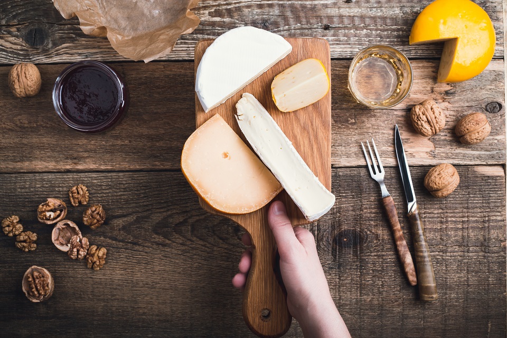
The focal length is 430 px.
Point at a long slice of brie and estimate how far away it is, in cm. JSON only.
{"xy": [282, 158], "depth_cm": 46.4}
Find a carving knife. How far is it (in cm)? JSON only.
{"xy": [416, 227], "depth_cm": 52.8}
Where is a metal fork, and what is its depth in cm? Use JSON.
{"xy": [391, 213], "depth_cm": 53.0}
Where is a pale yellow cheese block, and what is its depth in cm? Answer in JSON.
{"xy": [226, 170], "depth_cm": 47.0}
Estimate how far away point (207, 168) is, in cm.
46.7
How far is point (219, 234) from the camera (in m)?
0.544
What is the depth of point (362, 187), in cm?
54.1
